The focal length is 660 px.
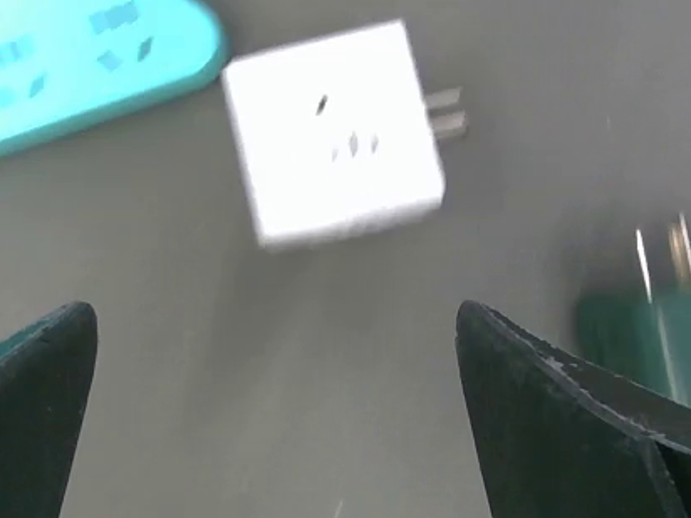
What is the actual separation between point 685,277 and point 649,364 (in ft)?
0.225

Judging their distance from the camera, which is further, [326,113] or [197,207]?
[197,207]

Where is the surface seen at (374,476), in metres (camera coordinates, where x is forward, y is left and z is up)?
(0.254, -0.011, -0.082)

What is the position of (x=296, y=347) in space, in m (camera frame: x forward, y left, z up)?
(0.255, 0.019, -0.034)

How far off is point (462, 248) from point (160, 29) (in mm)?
140

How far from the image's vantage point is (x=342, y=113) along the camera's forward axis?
0.198 meters

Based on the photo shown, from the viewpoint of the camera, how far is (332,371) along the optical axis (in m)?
0.255

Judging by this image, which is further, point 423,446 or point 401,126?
point 423,446

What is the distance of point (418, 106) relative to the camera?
0.199 meters

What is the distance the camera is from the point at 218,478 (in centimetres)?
25.1

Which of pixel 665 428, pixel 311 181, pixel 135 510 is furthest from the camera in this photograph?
pixel 135 510

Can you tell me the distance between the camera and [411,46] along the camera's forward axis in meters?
0.262

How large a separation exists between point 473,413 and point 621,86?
0.180 metres

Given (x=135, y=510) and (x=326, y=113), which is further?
(x=135, y=510)

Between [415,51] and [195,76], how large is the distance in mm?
89

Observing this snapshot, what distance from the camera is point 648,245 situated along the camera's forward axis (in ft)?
0.863

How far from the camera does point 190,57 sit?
229 millimetres

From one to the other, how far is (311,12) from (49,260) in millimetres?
144

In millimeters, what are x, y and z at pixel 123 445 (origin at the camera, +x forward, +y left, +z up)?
(250, 86, -72)

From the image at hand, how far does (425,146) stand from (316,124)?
0.033 meters

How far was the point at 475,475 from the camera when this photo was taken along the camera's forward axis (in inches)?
10.08

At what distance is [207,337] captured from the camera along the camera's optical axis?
0.253 meters

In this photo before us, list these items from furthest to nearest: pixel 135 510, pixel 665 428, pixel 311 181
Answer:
pixel 135 510 > pixel 311 181 > pixel 665 428
